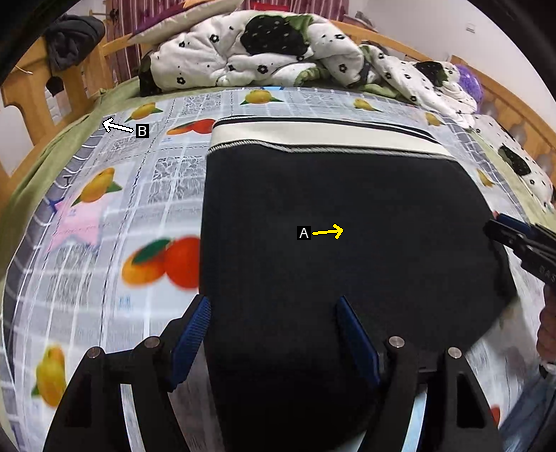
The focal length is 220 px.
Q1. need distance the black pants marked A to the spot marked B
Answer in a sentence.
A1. It comes to 52 cm.

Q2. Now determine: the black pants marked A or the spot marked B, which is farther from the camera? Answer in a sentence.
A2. That's the spot marked B.

